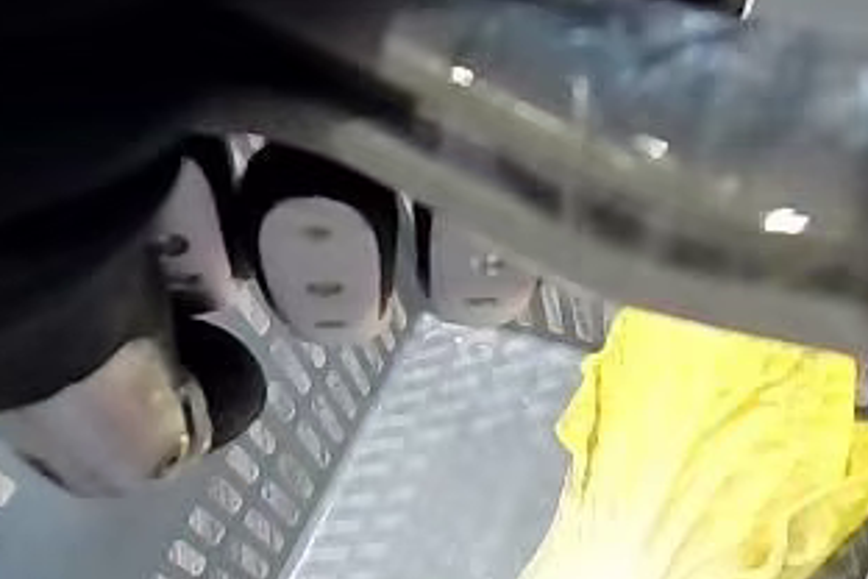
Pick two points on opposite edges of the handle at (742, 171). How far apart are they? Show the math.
True size ≈ 2.0 cm
Opposite edges: (721, 324), (762, 26)
Size in the image = √((762 - 721)² + (324 - 26)²) = 301 px
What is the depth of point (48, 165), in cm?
6.2
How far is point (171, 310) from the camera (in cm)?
9.6
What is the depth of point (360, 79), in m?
0.063
